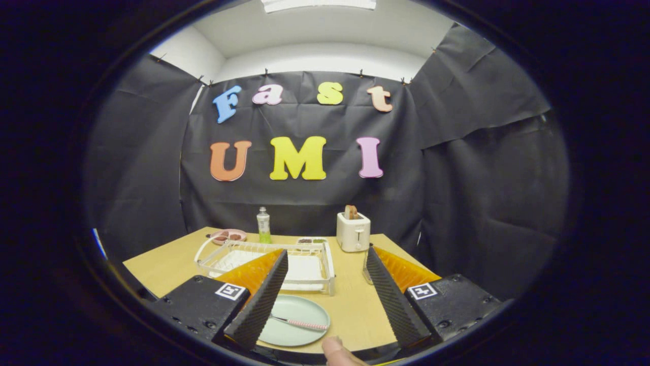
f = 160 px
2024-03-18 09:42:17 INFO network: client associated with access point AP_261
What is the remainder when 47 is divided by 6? The remainder is 5.
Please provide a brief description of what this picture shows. The picture shows a fisheye view of two gripper jaws above a light wooden table holding kitchen items, with colourful letters mounted on a black backdrop behind it.
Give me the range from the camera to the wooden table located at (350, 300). Approximately 32.0 cm.
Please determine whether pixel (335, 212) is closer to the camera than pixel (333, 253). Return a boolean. False
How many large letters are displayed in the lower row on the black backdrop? There are three large letters in the lower row.
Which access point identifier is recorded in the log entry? The recorded access point identifier is AP_261.
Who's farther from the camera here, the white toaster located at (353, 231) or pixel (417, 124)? Pixel (417, 124) is further away.
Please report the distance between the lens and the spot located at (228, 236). 71.1 cm, roughly.
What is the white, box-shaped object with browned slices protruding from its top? It is a toaster.
